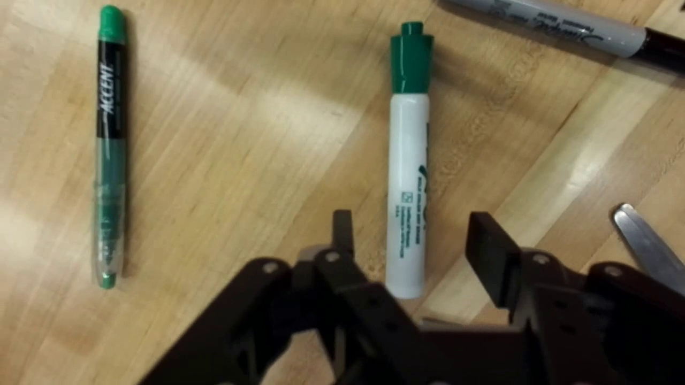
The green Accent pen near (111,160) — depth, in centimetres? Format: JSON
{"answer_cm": 18.6}
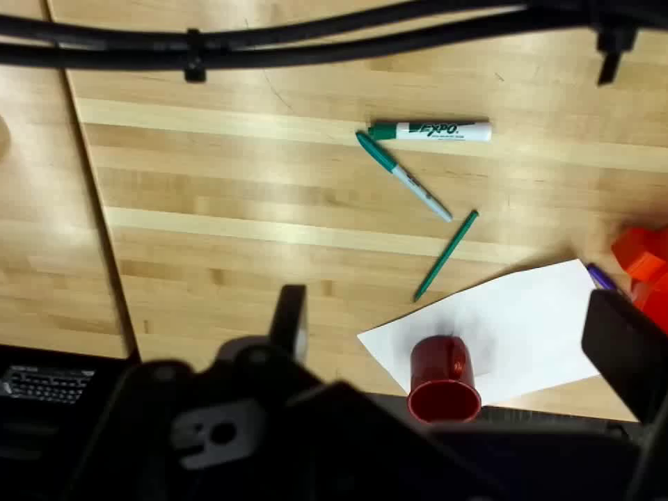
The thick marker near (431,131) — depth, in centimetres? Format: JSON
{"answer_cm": 49.7}
